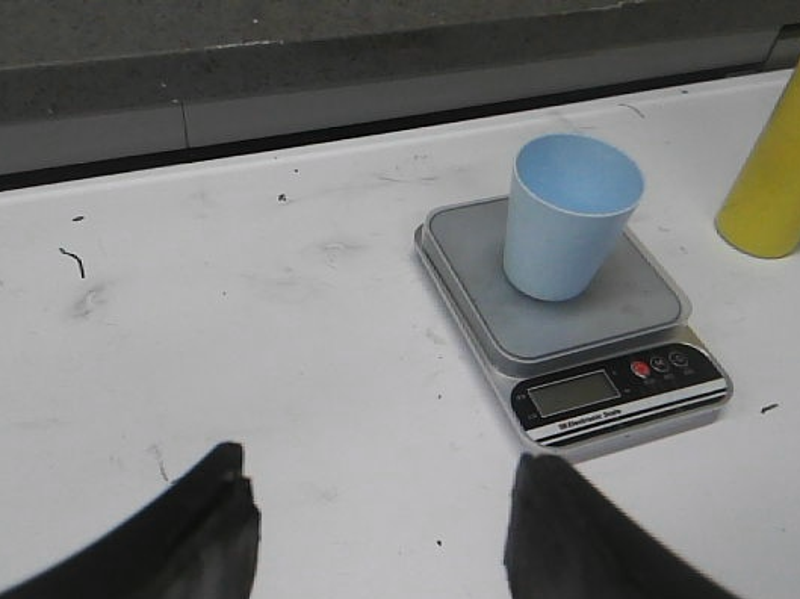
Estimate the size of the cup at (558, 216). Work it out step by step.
Actual span: about 10.0 cm
Opposite edges: (522, 290), (597, 139)
Apparent span = sqrt((597 - 522)^2 + (290 - 139)^2) = 169 px
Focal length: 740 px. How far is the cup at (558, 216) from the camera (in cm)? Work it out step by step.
Depth = focal length * actual span / apparent span = 740 * 10.0 / 169 = 43.8 cm
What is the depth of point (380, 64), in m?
0.59
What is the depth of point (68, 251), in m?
0.52
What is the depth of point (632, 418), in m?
0.44
